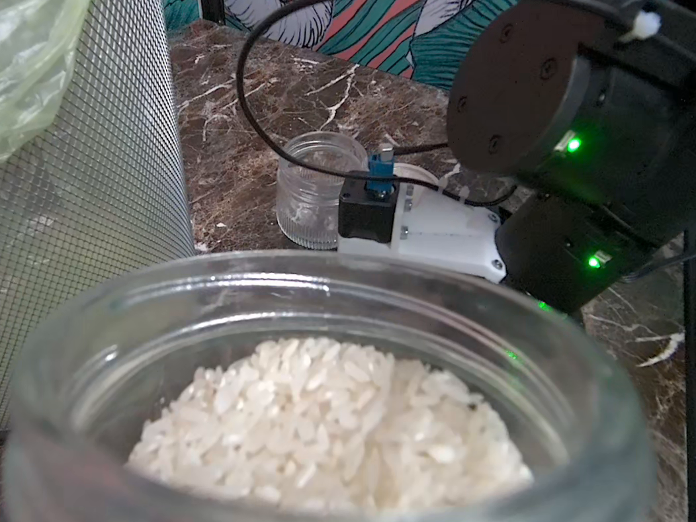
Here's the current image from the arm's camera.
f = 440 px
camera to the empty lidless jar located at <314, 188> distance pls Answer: ~363 mm
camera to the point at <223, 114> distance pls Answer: ~533 mm
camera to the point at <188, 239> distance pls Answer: ~303 mm
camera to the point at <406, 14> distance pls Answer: ~660 mm
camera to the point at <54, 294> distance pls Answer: ~202 mm
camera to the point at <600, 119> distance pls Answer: ~150 mm
